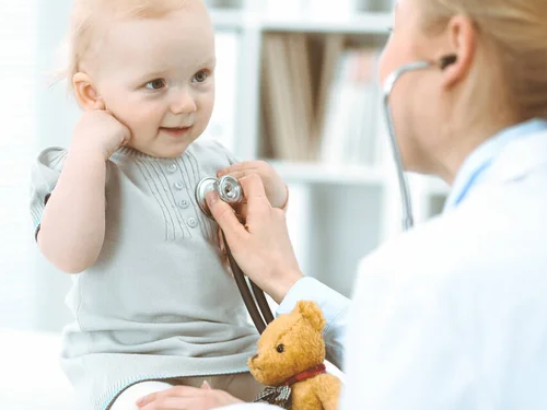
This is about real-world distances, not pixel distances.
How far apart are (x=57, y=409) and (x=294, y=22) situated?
70.6 inches

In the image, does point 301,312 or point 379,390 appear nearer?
point 379,390

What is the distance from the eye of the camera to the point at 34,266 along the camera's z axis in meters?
2.73

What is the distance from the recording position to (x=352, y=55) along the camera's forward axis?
9.57ft

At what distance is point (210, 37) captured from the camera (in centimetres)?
121

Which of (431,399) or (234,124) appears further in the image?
(234,124)

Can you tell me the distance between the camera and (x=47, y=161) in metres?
1.24

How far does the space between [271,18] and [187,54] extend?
175 centimetres

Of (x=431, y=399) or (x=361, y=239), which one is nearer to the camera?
(x=431, y=399)

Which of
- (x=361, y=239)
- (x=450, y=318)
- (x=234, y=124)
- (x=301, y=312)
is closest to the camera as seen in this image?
(x=450, y=318)

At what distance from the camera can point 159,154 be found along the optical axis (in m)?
1.22

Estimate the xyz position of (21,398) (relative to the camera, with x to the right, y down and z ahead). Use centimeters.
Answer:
(-47, 36, 148)

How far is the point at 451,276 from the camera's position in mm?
754

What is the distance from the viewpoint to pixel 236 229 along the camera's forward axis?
1226 mm

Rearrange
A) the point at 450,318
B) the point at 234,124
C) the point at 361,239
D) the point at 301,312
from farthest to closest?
the point at 361,239 → the point at 234,124 → the point at 301,312 → the point at 450,318

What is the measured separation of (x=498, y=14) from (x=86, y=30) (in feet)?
1.97

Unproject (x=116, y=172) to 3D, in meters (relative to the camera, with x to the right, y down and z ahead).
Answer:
(-0.23, -0.05, 1.20)

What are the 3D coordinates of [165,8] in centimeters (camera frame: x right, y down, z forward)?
(-16, -28, 116)

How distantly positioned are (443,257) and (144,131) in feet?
1.86

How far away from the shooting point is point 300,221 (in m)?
3.06

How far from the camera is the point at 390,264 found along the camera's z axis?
0.79 metres

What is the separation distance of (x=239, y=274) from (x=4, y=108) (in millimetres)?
1572

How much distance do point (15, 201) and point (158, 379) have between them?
1595 millimetres
